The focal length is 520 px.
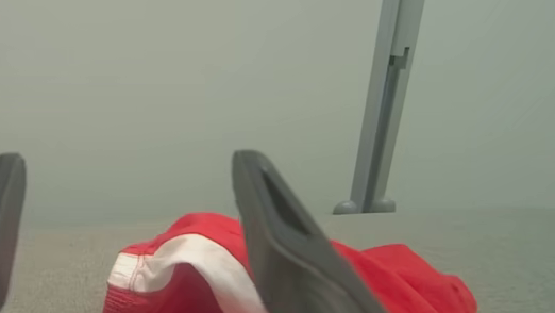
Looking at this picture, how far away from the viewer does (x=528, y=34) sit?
3.089 feet

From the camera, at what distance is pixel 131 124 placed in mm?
751

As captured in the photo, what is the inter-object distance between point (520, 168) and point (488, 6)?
12.19 inches

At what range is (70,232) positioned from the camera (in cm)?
47.0

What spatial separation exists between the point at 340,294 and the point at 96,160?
0.73 m

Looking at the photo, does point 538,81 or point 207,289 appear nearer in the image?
point 207,289

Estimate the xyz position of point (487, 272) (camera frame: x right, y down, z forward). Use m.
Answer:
(0.172, 0.097, 0.507)

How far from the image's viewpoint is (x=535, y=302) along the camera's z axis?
468 millimetres

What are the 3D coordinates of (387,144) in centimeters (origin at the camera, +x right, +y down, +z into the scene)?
(17.3, -2.2, 93.6)

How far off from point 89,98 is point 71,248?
33.1cm

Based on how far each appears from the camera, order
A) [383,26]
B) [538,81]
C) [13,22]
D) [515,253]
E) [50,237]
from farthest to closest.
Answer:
[538,81] > [383,26] > [13,22] > [515,253] > [50,237]

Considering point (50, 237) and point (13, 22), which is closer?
point (50, 237)

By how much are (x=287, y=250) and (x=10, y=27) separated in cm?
68.5

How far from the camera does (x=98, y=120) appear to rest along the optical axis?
730mm

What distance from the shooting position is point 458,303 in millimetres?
367

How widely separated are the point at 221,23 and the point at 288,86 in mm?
146

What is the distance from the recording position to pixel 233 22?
0.76 meters

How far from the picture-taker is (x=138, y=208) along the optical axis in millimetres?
796

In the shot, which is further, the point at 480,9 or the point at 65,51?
the point at 480,9

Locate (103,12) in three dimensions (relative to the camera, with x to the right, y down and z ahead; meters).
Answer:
(-0.233, -0.198, 0.680)

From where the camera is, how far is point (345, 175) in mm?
923

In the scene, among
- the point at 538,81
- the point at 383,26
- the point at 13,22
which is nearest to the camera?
the point at 13,22

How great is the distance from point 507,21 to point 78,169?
2.319ft
